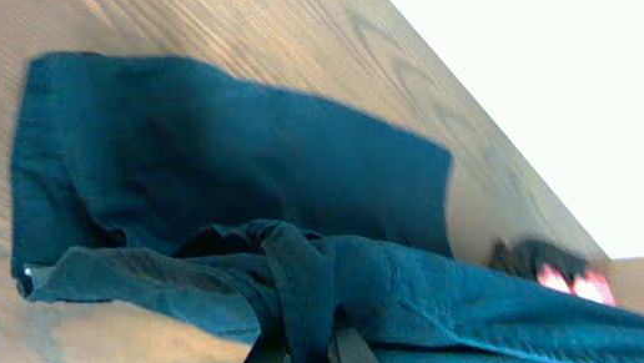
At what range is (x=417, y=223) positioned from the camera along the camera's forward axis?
53.3 cm

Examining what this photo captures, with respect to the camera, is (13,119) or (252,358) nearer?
(252,358)

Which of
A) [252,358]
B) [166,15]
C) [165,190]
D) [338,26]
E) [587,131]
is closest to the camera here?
[252,358]

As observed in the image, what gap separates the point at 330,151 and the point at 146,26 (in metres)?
0.221

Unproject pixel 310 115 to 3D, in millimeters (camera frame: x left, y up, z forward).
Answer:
(14, 73, 450)

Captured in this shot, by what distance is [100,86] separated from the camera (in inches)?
12.03

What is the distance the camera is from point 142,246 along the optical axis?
0.295 metres

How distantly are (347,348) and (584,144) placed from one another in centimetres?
81.1

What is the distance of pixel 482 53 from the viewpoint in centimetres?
63.0

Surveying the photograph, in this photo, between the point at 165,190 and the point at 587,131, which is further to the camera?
the point at 587,131

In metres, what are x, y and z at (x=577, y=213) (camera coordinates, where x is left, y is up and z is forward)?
(-0.563, -0.072, 0.910)

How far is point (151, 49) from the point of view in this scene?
346 millimetres

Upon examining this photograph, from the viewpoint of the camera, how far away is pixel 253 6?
43.2cm

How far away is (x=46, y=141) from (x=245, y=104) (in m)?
0.173

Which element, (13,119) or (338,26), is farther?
(338,26)

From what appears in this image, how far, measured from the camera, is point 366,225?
46.9cm

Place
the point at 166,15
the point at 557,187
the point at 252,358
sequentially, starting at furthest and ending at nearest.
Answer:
the point at 557,187 → the point at 166,15 → the point at 252,358

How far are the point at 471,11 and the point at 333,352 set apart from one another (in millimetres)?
613

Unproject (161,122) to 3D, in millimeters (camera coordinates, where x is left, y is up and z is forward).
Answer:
(134, 49, 332)

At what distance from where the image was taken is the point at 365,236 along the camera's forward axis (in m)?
0.462

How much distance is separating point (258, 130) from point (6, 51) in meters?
0.205

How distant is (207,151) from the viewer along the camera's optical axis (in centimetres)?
35.2

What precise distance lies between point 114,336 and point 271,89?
26.8cm
